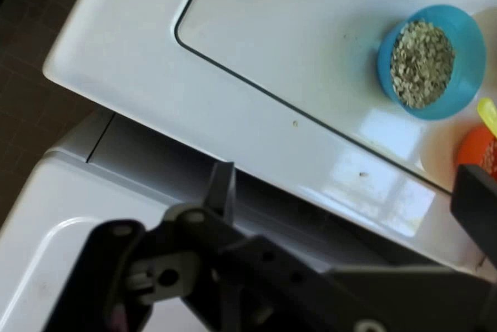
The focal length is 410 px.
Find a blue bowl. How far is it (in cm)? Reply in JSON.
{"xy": [468, 59], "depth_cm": 45.6}
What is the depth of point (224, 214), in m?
0.128
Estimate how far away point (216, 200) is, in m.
0.128
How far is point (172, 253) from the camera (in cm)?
11.2
